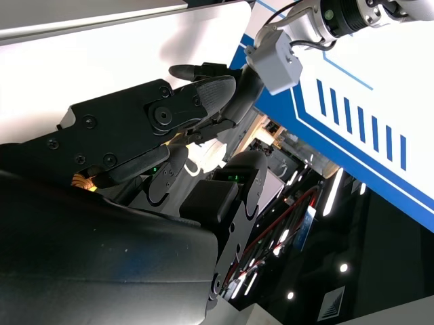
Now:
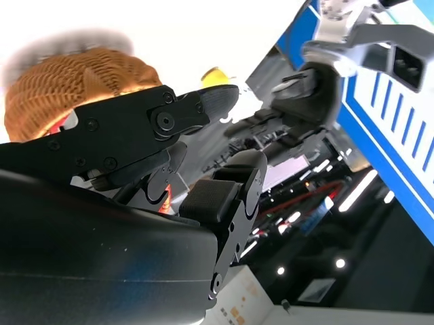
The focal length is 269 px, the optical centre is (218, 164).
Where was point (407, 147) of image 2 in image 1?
[367, 143]
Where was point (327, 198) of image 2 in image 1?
[309, 206]
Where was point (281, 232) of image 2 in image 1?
[277, 255]
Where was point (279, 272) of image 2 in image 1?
[289, 297]
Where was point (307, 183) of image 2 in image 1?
[285, 199]
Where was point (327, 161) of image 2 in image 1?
[295, 172]
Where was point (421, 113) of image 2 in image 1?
[368, 109]
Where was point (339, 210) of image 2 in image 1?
[323, 214]
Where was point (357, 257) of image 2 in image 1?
[356, 256]
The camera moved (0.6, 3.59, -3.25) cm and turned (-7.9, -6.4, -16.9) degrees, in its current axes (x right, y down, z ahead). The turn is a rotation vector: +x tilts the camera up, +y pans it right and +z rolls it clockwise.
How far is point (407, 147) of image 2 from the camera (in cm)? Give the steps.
In image 1: (367, 143)
Lens distortion: small
Corrected for the turn = (367, 143) rotated by (7.9, 6.4, 16.9) degrees = (416, 156)
Disparity in x = 416 - 407 = 9 px, too small to triangulate
Depth ~ 101.2 cm
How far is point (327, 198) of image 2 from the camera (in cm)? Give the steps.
In image 1: (309, 206)
Lens distortion: small
Corrected for the turn = (309, 206) rotated by (7.9, 6.4, 16.9) degrees = (330, 200)
Disparity in x = 330 - 327 = 3 px, too small to triangulate
Depth ~ 413.4 cm
